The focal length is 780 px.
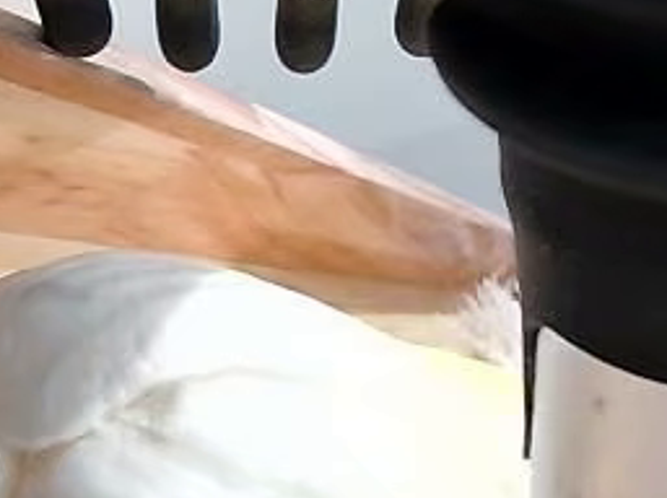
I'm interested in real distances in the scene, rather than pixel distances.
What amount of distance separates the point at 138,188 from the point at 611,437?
166mm

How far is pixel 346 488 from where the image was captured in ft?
0.37

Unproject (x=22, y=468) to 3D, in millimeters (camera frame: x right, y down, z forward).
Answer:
(-37, 26, 91)

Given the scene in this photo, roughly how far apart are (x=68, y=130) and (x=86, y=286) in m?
0.08

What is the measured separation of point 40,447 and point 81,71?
0.322 feet

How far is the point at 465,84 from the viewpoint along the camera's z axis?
0.06 m

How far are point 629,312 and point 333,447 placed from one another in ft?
0.19

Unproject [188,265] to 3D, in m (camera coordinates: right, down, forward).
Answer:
(-0.022, 0.003, 0.119)

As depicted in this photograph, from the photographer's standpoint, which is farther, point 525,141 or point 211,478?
point 211,478

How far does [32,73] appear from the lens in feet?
0.52

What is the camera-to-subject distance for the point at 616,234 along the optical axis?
6.4 centimetres

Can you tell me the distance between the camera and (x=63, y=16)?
0.15 m

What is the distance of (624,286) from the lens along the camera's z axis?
0.07m

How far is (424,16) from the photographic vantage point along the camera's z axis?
16.7 cm

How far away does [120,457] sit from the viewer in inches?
3.75

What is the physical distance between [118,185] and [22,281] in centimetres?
10.8

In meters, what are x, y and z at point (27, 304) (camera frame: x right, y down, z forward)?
(-0.042, 0.008, 0.104)

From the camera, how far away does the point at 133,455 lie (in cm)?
9.6
